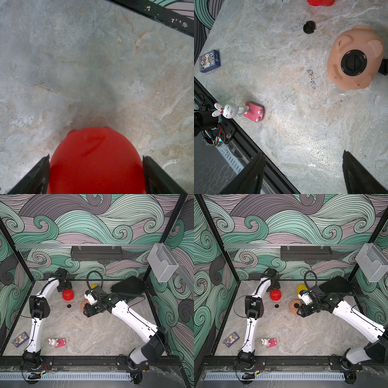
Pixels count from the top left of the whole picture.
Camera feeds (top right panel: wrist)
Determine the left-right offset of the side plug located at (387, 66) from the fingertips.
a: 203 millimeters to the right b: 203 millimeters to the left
a
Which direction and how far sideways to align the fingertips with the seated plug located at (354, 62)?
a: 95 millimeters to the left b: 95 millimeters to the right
b
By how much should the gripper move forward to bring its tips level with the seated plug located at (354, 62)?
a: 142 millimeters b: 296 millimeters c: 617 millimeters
a
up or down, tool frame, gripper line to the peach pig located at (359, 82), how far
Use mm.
18 millimeters up
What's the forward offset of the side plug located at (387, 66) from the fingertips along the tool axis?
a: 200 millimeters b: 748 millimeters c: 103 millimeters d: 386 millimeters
a
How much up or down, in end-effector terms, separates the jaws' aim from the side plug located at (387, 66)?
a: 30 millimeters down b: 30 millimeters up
b
